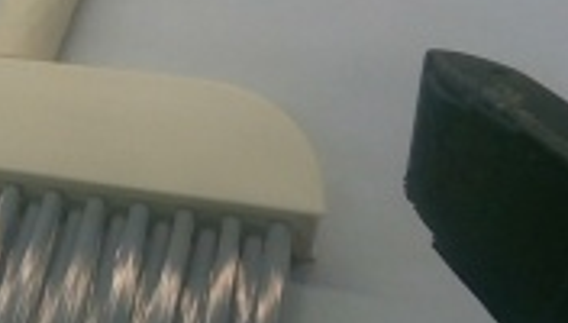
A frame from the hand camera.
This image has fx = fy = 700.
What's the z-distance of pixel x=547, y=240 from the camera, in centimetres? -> 8.3
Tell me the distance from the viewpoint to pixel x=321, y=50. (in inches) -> 7.5
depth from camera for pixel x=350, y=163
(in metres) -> 0.172
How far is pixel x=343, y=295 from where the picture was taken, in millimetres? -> 155
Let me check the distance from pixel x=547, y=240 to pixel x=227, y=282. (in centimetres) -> 7.6
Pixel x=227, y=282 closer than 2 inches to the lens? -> no
